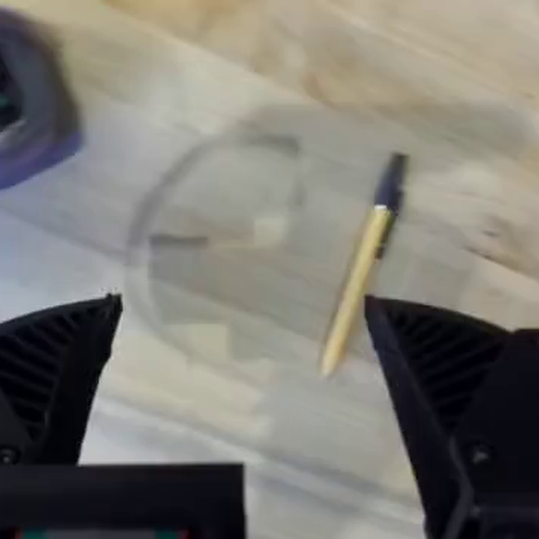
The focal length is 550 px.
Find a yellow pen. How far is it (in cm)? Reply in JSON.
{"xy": [361, 267], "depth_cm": 34.0}
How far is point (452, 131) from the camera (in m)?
0.33
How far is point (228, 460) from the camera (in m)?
0.39
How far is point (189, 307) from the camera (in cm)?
35.2
